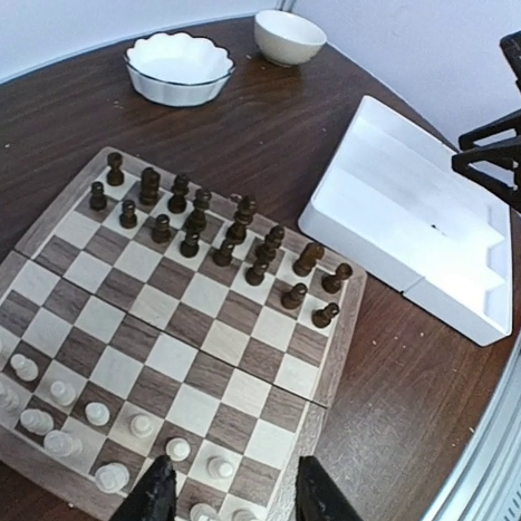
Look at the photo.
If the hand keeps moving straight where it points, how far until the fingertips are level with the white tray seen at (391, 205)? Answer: 36.5 cm
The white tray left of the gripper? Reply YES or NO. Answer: NO
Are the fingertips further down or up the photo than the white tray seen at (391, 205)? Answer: down
